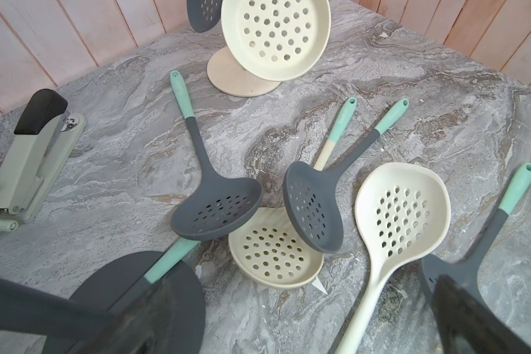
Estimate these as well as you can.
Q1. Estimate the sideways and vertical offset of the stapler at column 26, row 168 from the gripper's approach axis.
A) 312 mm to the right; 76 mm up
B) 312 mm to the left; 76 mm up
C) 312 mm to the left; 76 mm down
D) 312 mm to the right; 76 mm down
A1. C

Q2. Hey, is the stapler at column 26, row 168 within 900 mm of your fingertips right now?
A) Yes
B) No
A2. A

